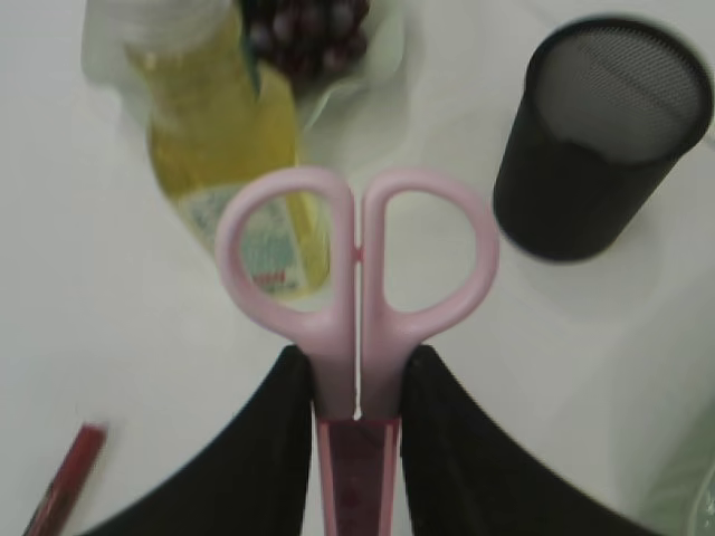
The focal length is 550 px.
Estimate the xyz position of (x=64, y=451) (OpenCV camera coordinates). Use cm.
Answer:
(-17.0, 11.8, 31.8)

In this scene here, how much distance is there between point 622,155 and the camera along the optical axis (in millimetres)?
286

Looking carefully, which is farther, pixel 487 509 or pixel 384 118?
pixel 384 118

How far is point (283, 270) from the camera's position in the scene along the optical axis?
0.294m

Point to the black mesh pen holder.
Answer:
(601, 134)

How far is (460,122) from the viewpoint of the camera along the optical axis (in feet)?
1.269

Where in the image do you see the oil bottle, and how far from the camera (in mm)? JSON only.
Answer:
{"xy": [223, 145], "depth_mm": 209}

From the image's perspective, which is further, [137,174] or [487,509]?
[137,174]

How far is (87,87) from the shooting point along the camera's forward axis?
1.443ft

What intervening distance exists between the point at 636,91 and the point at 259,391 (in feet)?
0.842

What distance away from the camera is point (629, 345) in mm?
310

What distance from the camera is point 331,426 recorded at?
0.379ft

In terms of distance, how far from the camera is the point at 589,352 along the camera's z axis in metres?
0.311

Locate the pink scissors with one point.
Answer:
(358,268)

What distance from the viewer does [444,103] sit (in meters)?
0.396

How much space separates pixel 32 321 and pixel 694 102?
39.0 centimetres

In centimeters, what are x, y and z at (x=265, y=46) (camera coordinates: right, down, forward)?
(-6.1, -12.8, 35.3)

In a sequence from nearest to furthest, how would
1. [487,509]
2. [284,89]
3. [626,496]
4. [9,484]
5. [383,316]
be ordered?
[487,509] → [383,316] → [284,89] → [626,496] → [9,484]

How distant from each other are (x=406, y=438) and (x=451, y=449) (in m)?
0.033

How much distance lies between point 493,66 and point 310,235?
0.212 meters
